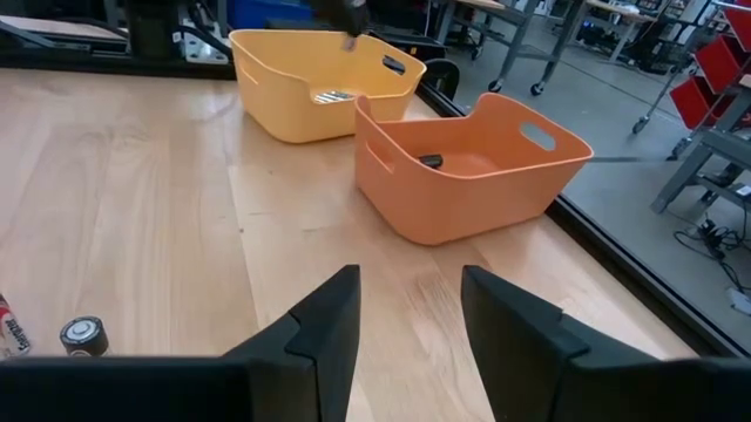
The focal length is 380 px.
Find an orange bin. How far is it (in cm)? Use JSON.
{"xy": [494, 186], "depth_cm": 29.1}
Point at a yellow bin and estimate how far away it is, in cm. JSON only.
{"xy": [277, 75], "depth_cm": 35.4}
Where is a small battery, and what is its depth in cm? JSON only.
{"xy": [85, 340], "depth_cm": 15.3}
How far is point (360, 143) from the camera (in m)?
0.324
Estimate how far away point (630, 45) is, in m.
4.938
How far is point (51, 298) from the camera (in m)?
0.214
